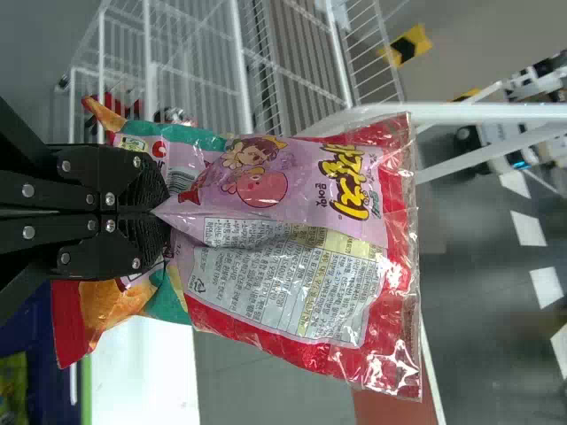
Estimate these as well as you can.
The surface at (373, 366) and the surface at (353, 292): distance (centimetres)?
3.9cm
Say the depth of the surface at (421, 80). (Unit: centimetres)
196.9cm
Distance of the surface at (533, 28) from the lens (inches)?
64.6in
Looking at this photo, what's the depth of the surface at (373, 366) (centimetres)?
17.1cm
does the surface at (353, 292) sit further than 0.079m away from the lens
Yes
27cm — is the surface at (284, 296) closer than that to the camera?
Yes
